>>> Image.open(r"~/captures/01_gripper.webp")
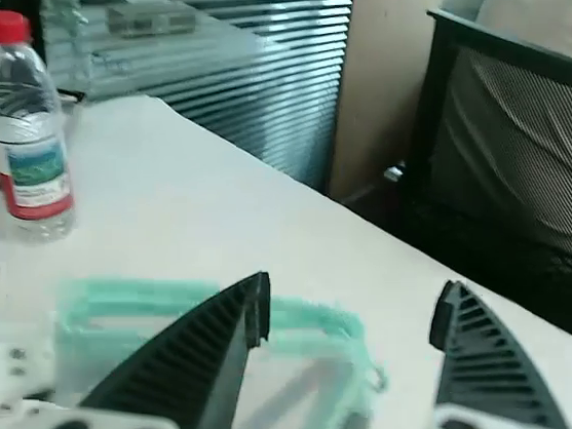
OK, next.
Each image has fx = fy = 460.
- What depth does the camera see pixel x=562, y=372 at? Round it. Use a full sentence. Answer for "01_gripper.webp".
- As far as I can tell, pixel x=562, y=372 is 43 centimeters from the camera.
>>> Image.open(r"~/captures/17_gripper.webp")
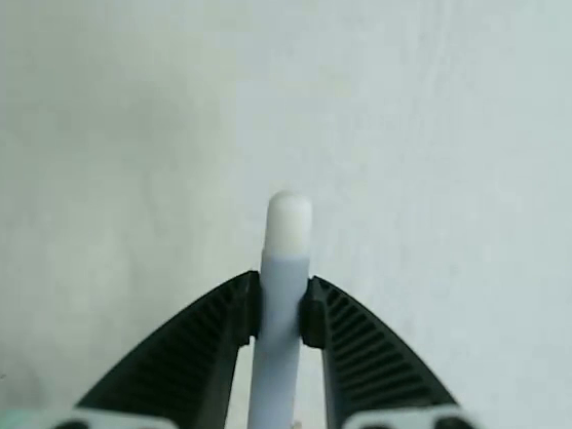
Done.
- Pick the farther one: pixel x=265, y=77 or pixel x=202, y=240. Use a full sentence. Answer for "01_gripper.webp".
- Checking pixel x=265, y=77 against pixel x=202, y=240, the farther from the camera turns out to be pixel x=265, y=77.
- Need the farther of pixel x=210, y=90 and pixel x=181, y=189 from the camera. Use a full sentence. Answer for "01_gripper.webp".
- Of pixel x=210, y=90 and pixel x=181, y=189, the more remote from the camera is pixel x=210, y=90.
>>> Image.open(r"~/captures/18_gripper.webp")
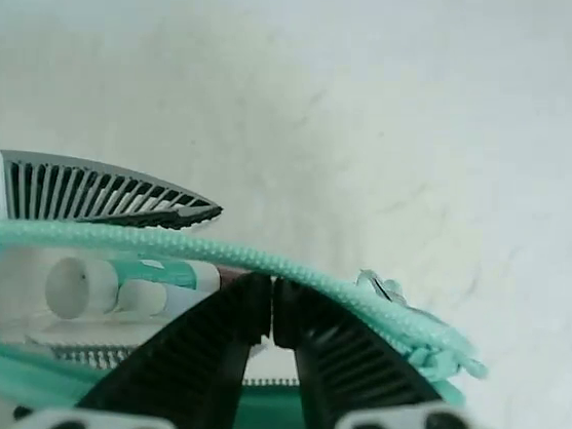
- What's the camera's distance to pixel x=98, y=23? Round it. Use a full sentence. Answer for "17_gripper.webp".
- Pixel x=98, y=23 sits 21 centimeters from the camera.
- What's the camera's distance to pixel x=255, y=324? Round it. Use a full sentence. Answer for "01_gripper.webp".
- The camera's distance to pixel x=255, y=324 comes out to 13 centimeters.
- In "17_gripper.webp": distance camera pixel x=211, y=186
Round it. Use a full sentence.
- Pixel x=211, y=186 appears at a camera distance of 22 centimeters.
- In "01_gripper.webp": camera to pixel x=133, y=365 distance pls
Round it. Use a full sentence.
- Pixel x=133, y=365 has a depth from the camera of 9 centimeters.
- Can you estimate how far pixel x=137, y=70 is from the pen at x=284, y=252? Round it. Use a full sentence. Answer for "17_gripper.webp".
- Measured in 3D, the distance from the pen at x=284, y=252 to pixel x=137, y=70 is 13 centimeters.
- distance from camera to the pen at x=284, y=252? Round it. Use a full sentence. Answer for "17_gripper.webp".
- The camera sees the pen at x=284, y=252 at a depth of 13 centimeters.
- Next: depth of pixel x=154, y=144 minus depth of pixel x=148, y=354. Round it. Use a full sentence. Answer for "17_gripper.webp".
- The additional distance from the camera to pixel x=154, y=144, beyond pixel x=148, y=354, is 12 centimeters.
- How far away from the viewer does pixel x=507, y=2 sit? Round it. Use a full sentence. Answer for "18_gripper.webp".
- The estimated depth of pixel x=507, y=2 from the camera is 29 centimeters.
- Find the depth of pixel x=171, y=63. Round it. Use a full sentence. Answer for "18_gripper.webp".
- From the lens, pixel x=171, y=63 is about 28 centimeters away.
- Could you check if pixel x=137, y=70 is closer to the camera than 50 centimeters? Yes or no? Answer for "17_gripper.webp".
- Yes
